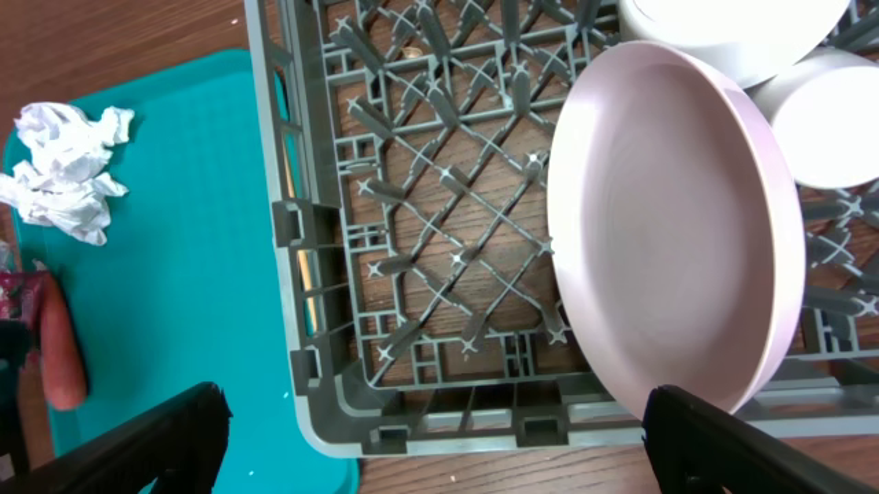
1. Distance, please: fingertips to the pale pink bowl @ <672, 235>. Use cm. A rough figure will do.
18 centimeters in a straight line.
